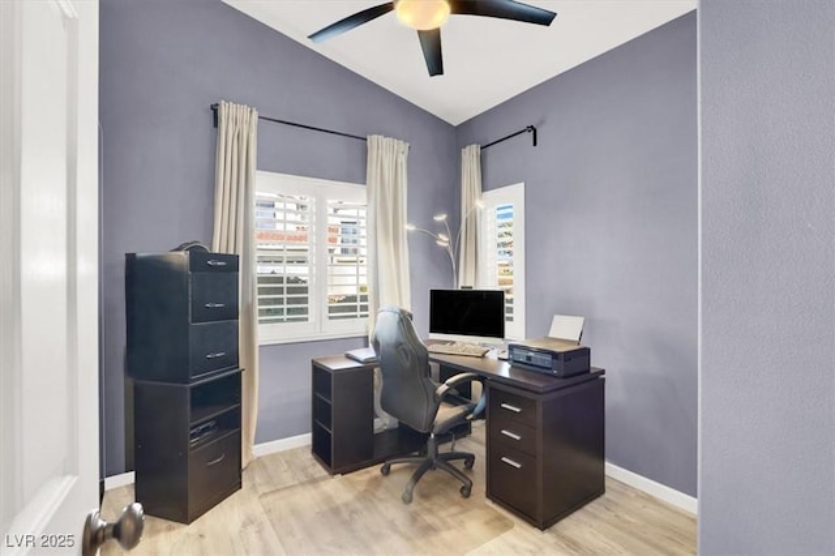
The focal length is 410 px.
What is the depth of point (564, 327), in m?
2.64
